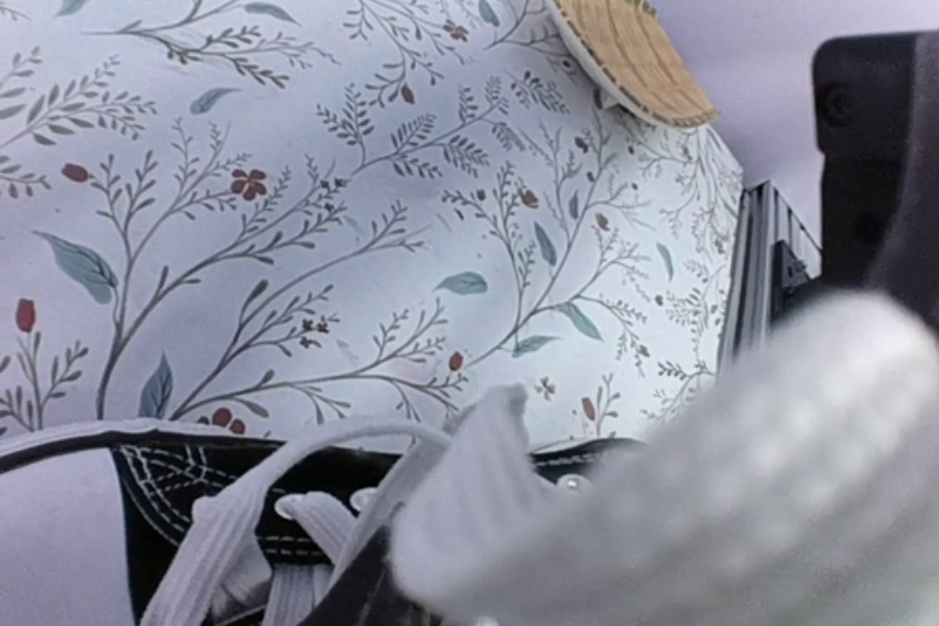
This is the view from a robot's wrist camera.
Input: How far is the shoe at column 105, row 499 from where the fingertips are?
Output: 8.5cm.
